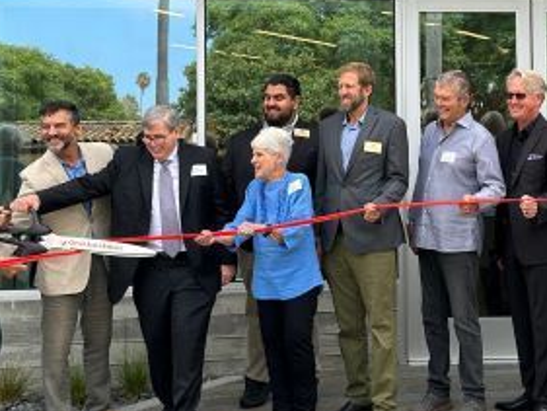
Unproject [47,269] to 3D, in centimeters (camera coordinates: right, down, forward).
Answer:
(-117, 33, 469)

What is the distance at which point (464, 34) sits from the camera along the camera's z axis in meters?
6.43

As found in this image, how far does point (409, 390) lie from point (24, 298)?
282 cm

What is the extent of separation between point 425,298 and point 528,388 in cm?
78

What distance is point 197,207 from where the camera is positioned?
4.63 meters

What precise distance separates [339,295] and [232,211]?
0.76m

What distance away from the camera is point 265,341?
14.9 ft

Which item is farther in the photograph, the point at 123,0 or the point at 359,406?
the point at 123,0

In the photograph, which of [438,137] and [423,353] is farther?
[423,353]

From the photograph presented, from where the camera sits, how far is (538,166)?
4.51m

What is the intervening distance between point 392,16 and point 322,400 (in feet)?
9.59

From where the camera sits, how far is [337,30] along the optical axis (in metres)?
6.55

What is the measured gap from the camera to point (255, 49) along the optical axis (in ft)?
21.6

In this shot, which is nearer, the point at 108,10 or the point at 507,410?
the point at 507,410

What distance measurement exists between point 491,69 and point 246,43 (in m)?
1.87

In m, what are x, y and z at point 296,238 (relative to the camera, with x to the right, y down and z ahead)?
(0.12, 0.17, 4.37)

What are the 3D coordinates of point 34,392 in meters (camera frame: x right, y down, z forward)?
(-1.58, 1.24, 6.00)

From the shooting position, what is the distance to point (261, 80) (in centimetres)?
661

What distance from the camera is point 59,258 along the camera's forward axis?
4675mm

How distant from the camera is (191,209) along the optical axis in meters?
4.62

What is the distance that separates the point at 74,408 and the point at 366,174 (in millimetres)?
2461
